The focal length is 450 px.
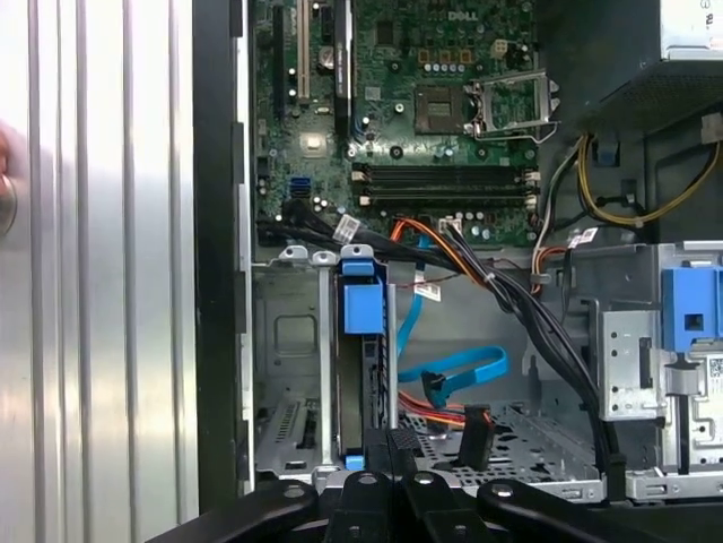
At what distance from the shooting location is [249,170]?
0.758 feet

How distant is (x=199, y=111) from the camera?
22.2cm

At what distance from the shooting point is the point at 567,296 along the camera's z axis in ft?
1.062

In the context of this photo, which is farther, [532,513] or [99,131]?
[99,131]

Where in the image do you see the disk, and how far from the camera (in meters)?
[364, 373], 0.248 meters

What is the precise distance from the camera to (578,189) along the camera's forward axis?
1.225ft

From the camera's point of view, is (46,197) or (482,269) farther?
(46,197)

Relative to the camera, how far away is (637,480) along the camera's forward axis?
24.1 cm

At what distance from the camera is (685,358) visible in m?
0.250

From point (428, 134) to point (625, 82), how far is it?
15.2 centimetres

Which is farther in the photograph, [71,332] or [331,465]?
[71,332]

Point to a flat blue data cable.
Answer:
[473, 375]

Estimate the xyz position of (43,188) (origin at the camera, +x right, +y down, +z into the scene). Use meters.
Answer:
(-0.276, -0.077, 0.388)

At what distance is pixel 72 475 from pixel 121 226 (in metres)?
0.221

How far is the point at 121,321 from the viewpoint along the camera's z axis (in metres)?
0.391

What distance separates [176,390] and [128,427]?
0.053 metres

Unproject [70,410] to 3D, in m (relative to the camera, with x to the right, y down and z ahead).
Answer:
(-0.252, 0.116, 0.388)

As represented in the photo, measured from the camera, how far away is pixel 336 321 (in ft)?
0.818

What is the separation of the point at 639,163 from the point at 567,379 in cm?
24.6
